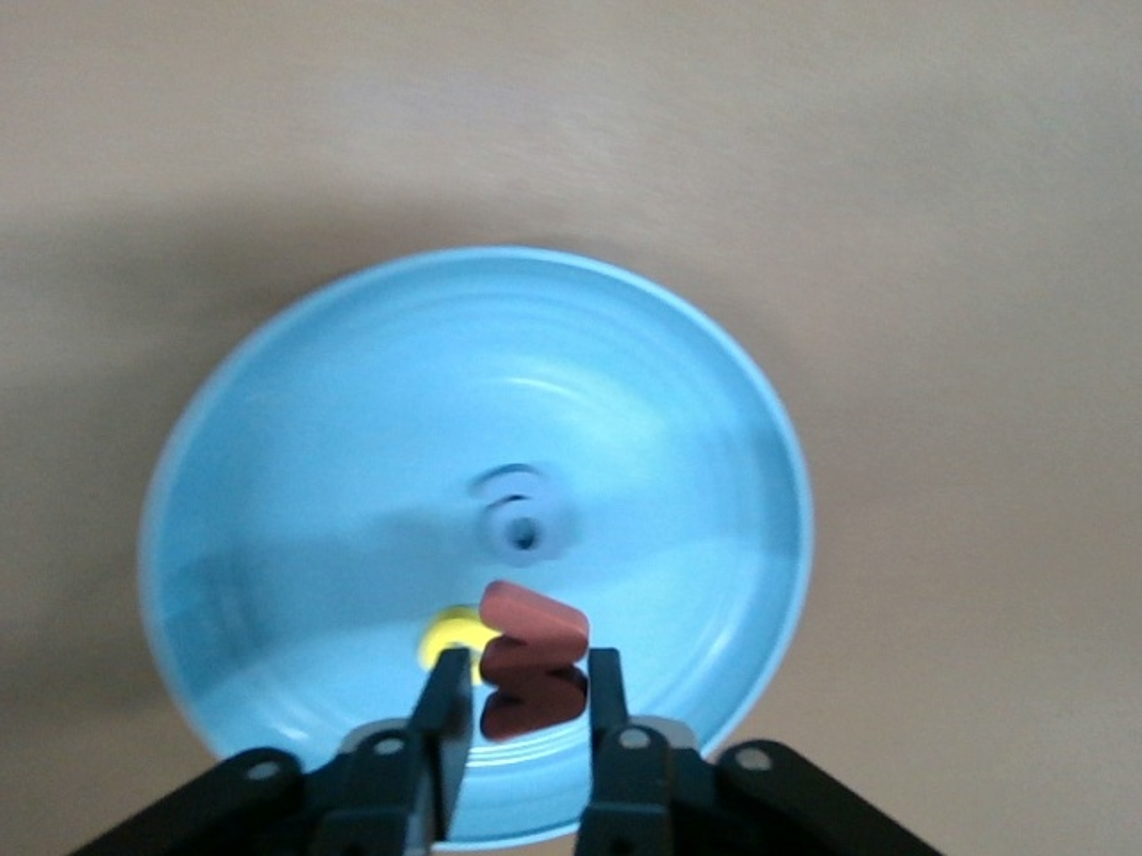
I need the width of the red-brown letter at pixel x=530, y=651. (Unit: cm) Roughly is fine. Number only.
2

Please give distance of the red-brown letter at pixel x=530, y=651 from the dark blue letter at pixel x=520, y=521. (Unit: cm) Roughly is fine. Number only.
8

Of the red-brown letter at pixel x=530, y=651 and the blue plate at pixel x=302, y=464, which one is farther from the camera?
blue plate

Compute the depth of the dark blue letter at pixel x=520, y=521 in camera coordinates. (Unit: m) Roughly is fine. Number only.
0.22

